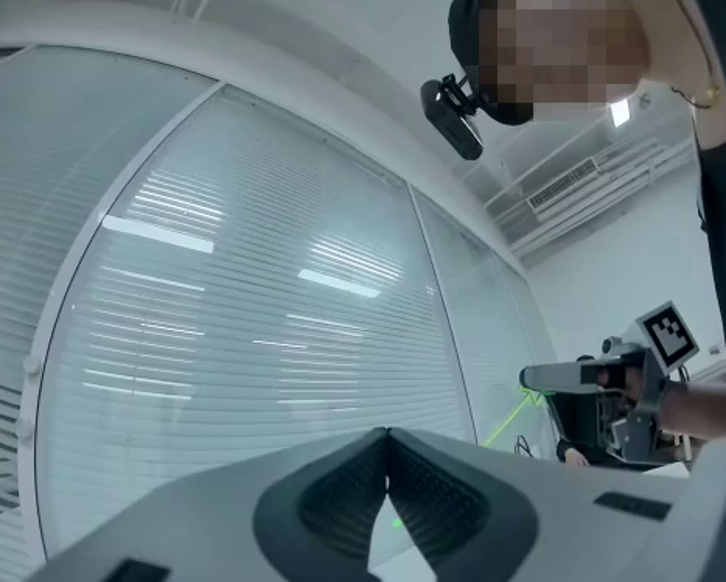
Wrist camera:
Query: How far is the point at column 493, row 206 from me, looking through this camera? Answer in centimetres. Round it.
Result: The point at column 493, row 206 sits about 275 centimetres away.
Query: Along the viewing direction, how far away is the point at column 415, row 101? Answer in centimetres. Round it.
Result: The camera is 177 centimetres from the point at column 415, row 101.
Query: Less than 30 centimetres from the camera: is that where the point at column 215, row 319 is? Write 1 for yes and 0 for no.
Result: 0
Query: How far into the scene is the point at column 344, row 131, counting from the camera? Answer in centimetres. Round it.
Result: It's about 114 centimetres away.
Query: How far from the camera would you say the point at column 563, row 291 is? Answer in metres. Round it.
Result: The depth is 2.25 metres.
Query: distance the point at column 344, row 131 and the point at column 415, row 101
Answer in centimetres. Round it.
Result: Approximately 119 centimetres.
